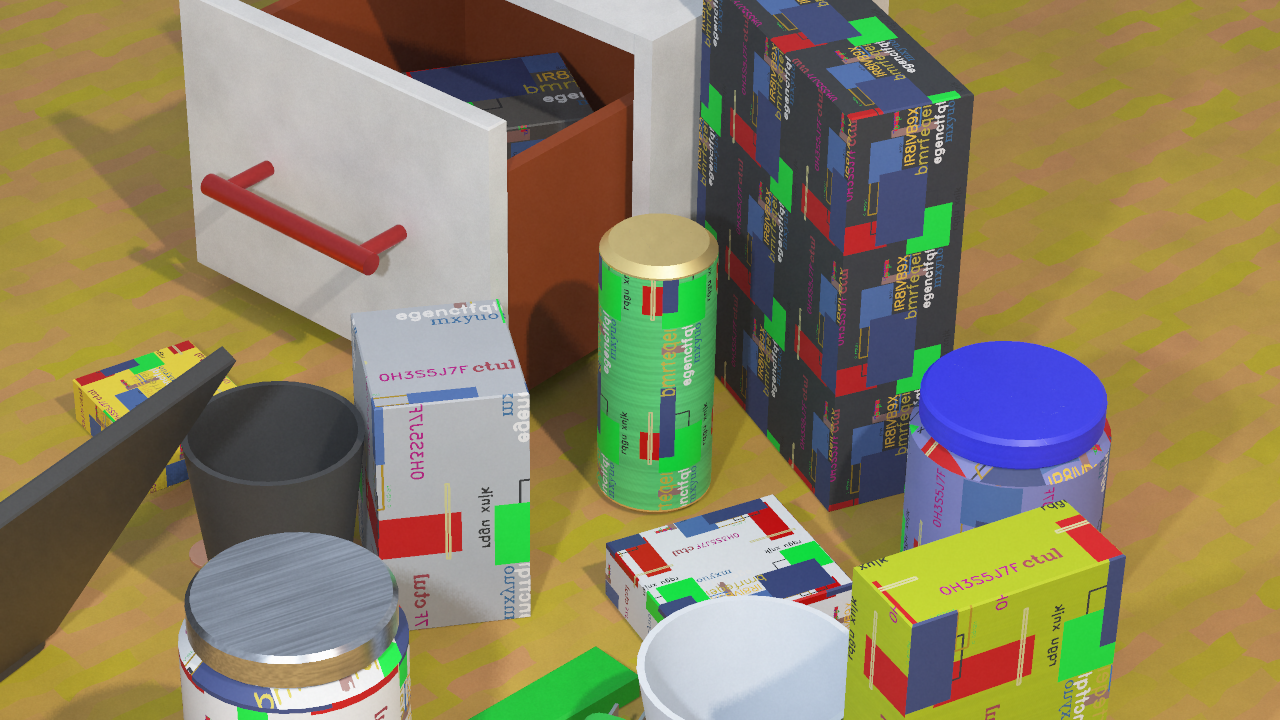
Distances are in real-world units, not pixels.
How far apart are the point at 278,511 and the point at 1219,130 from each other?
2.221 feet

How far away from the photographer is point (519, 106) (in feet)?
5.349

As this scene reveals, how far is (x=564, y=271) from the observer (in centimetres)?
154.7

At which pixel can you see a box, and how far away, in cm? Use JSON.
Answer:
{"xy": [445, 460], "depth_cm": 137.7}

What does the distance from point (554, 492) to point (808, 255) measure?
166mm

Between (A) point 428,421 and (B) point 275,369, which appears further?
(B) point 275,369

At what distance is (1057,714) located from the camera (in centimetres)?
121.7

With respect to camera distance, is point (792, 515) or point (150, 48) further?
point (150, 48)

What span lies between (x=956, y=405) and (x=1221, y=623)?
16.9 cm

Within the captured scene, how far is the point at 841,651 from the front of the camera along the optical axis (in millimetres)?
1292

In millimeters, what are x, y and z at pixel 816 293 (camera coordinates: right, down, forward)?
(79, -30, 1459)

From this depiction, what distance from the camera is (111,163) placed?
1.756 m

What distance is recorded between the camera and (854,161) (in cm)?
139.9

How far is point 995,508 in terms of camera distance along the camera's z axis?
1.367 meters

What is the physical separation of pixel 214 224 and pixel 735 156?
283 millimetres

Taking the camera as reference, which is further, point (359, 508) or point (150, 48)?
point (150, 48)

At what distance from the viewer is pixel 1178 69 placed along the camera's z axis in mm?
1864

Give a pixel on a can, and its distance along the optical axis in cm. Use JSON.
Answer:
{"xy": [656, 362], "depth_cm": 144.7}

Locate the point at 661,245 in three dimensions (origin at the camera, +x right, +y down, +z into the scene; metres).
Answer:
(0.009, -0.051, 1.439)
